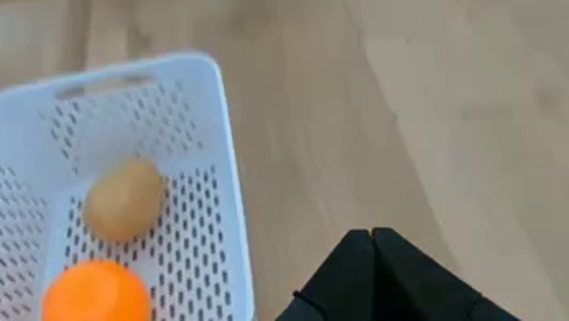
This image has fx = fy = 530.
Of point (513, 280) and point (135, 239), which one is farther from the camera?
=> point (135, 239)
how about point (222, 274), is it farther than 200 mm from the camera
=> yep
Estimate the distance from the camera to point (439, 254).
=> 315 mm
ok so point (143, 112) and point (2, 274), which one is further away from the camera in this shot
=> point (143, 112)
Not the pixel distance, the real one: how far is point (83, 129) from point (222, 274)?
=> 132 mm
So how far away from us is point (83, 129) in this picture?
=> 354 mm
